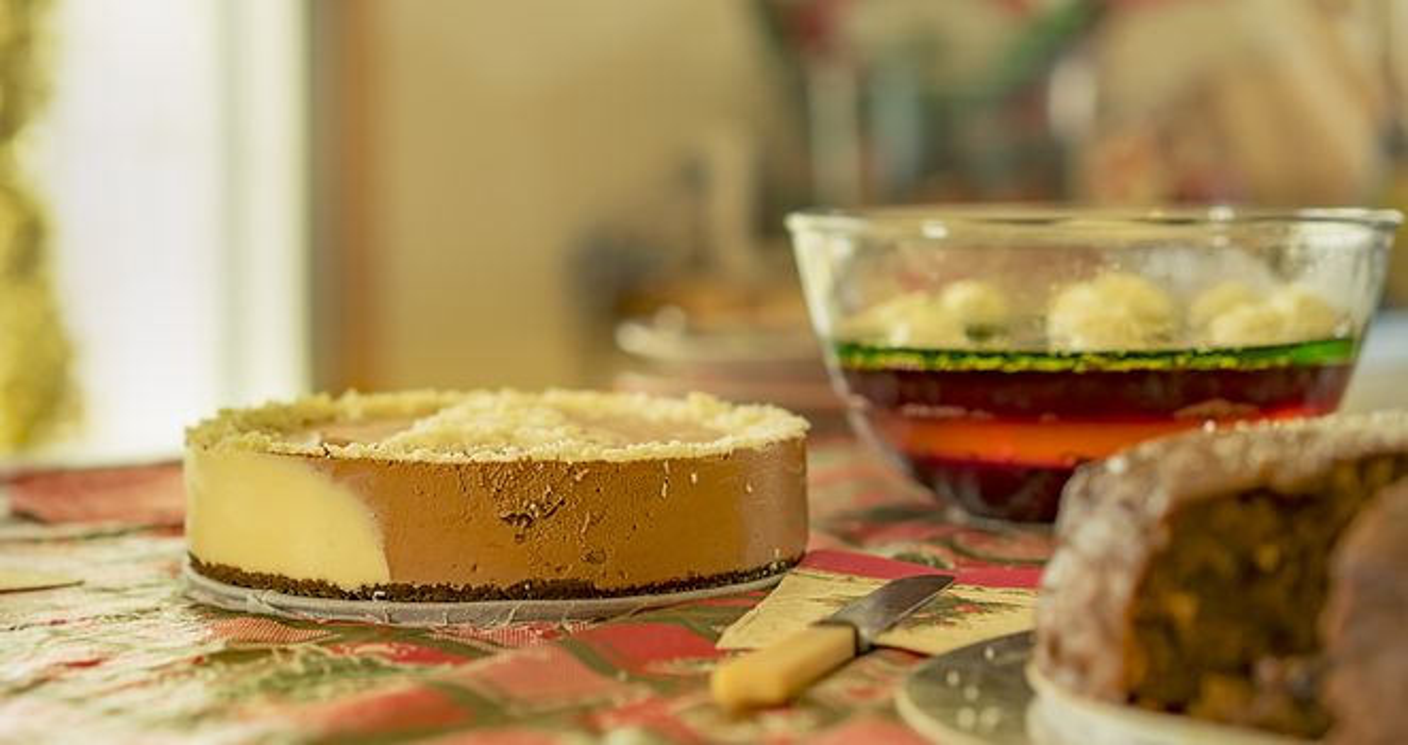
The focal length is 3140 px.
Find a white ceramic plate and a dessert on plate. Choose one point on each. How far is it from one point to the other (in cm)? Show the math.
White ceramic plate: at (441, 611), depth ~ 117.2 cm
Dessert on plate: at (496, 497), depth ~ 117.0 cm
Difference in the image plane ~ 4.8 cm
Depth difference = 117.2 - 117.0 = 0.2 cm
Total distance = sqrt(difference in the image plane**2 + depth difference**2) = sqrt(4.8**2 + 0.2**2) = 4.8 cm
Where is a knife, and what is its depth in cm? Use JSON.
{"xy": [819, 646], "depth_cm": 106.2}
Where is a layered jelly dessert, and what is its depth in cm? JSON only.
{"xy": [1079, 375], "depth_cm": 136.5}
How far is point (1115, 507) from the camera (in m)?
0.993
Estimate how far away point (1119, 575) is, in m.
0.986
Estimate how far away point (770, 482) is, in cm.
123.6
